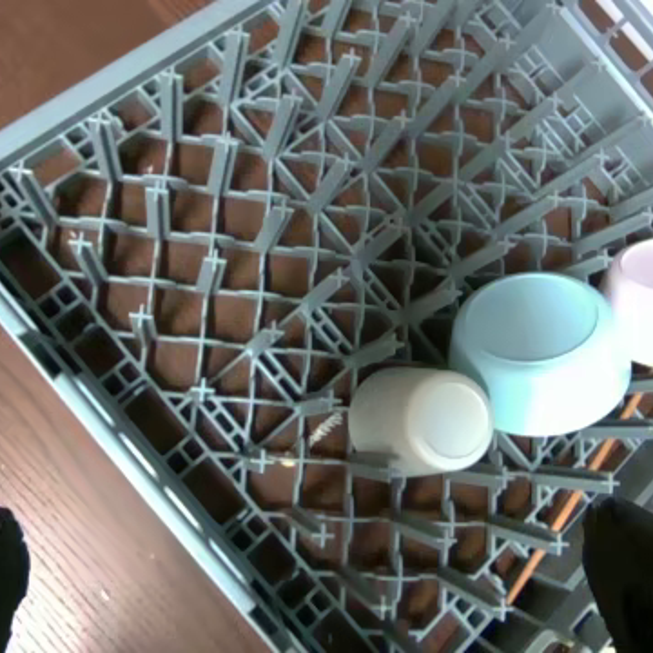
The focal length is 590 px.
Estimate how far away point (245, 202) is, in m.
0.443
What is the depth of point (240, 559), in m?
0.380
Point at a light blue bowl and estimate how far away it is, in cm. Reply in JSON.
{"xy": [536, 345], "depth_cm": 36.7}
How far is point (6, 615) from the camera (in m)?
0.093
